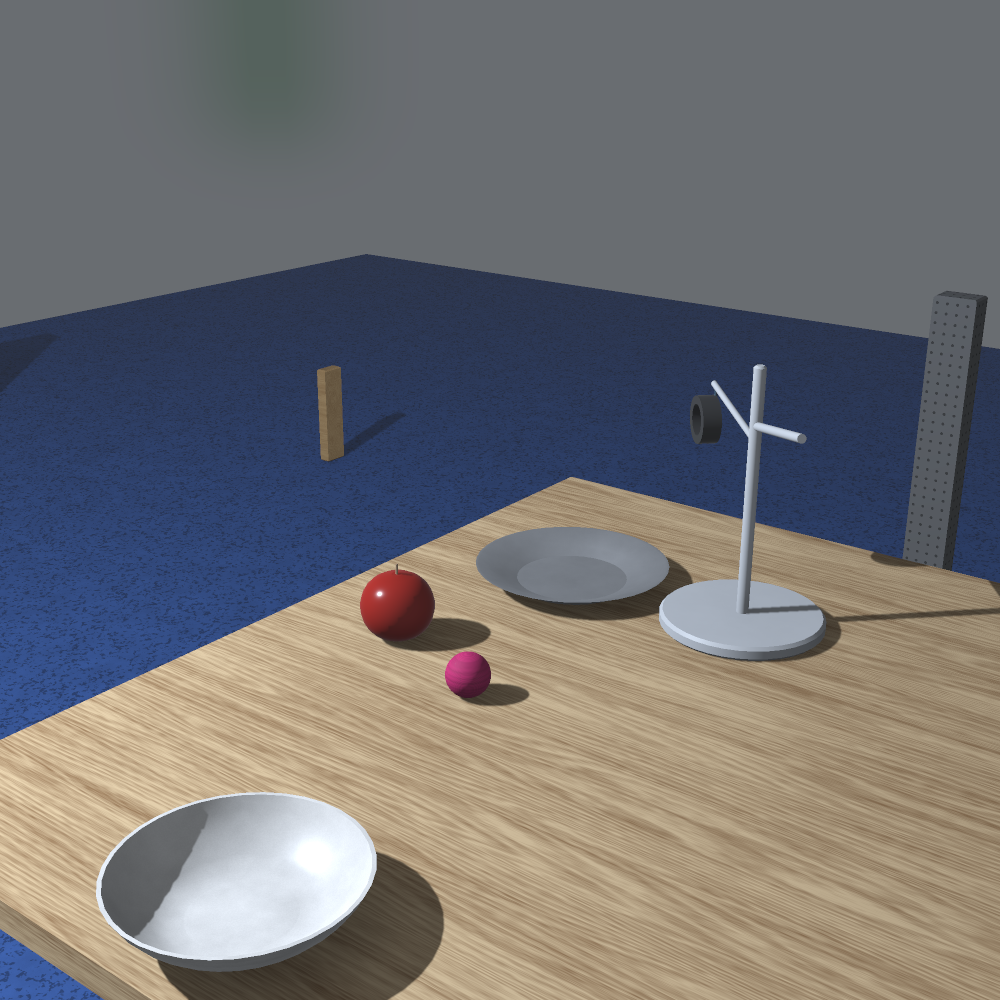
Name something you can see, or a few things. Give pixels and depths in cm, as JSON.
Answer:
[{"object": "plate", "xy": [572, 565], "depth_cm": 141.9}]

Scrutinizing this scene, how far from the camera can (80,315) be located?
5927 millimetres

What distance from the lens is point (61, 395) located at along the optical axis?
186.14 inches

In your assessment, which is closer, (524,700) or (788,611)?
(524,700)

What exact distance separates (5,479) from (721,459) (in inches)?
83.62

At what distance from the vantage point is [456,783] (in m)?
1.030

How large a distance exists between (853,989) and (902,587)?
2.073 feet

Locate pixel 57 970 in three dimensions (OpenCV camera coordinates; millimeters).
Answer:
(-636, 676, 1928)

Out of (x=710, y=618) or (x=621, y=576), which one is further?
(x=621, y=576)

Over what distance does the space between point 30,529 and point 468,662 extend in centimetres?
268.2

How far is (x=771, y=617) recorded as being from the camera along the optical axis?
127.8 centimetres

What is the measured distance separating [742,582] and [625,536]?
20.6cm

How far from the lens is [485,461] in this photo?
4071mm

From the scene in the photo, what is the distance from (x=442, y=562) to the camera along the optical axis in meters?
1.435

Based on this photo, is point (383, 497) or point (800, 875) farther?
point (383, 497)

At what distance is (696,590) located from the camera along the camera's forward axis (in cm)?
133.6

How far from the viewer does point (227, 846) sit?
928mm

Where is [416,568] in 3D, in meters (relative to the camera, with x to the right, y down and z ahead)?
(-0.088, 0.072, 1.420)
